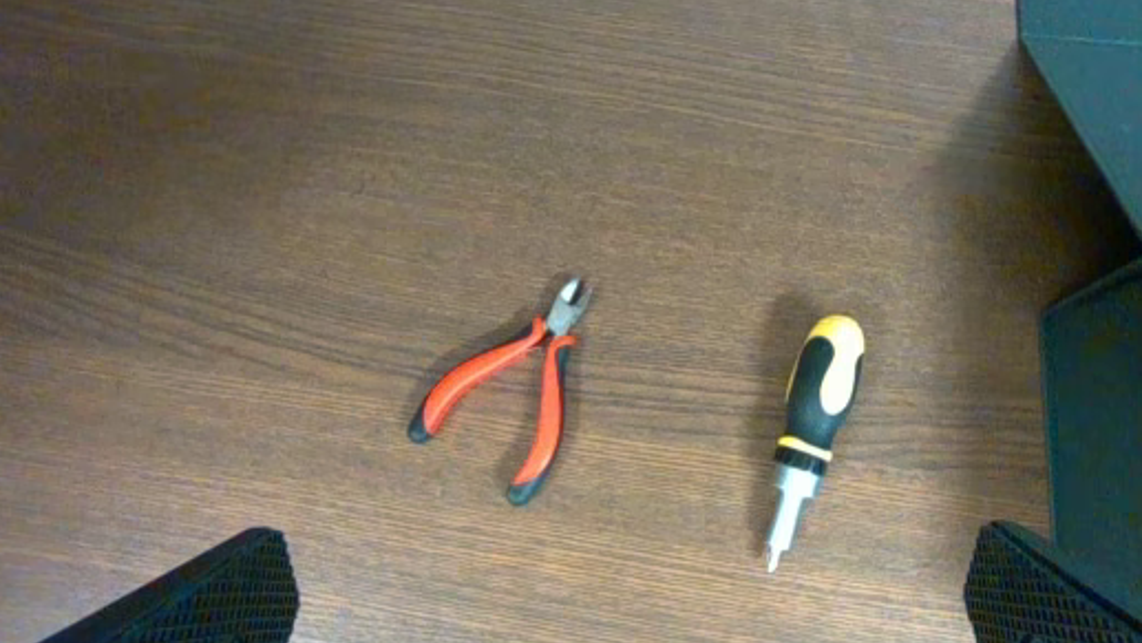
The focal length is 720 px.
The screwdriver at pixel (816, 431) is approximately 2 cm in width.
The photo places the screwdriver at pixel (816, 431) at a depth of 32 cm.
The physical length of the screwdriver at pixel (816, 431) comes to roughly 12 cm.
